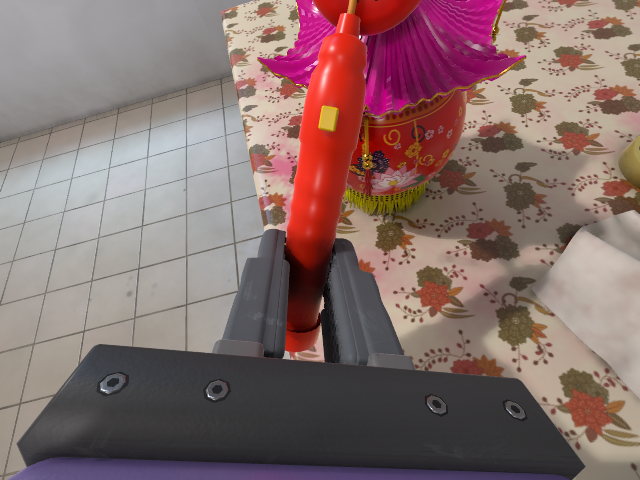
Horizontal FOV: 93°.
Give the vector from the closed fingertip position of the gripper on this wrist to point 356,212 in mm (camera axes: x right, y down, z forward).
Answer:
(41, -34, 125)

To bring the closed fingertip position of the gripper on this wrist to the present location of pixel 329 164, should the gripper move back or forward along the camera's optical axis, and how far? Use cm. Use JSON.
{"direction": "back", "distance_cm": 3.7}

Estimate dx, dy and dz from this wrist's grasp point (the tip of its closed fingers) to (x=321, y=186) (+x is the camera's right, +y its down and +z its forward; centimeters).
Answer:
(0.8, -3.0, -3.5)

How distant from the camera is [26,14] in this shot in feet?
4.152

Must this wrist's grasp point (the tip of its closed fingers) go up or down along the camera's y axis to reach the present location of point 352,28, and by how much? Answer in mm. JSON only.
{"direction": "up", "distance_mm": 82}

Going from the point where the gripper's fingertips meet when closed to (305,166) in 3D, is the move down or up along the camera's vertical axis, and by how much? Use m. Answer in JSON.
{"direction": "up", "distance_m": 0.038}

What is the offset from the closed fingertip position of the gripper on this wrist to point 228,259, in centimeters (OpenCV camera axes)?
(-34.1, 6.5, 100.1)

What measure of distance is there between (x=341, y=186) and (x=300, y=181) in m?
0.017

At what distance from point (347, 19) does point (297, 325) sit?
0.125m

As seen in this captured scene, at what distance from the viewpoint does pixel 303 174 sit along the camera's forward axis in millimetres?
120

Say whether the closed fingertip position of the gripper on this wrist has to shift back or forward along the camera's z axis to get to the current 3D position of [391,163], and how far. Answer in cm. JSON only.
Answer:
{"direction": "forward", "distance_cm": 3.6}

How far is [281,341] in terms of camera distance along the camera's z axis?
8.3cm

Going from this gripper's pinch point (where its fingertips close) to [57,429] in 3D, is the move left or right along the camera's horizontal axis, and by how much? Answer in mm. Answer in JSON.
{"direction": "left", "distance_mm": 32}

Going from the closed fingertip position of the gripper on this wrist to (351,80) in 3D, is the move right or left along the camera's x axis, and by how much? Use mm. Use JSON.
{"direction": "right", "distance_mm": 19}

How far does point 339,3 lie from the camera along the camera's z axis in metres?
0.118

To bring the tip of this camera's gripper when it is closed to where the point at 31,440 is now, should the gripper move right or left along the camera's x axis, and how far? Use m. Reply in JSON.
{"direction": "left", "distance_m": 0.034}

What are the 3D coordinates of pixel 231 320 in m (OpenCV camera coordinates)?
(-0.025, 0.023, 0.085)

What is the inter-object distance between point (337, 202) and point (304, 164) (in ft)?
0.067

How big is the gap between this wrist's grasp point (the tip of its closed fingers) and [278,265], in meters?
0.038

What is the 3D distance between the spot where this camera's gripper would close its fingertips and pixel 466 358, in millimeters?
146
